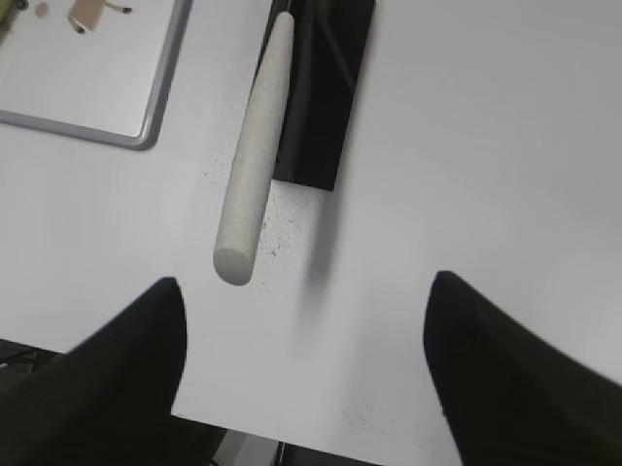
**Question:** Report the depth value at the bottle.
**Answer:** Not in the image

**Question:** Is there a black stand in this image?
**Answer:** Yes

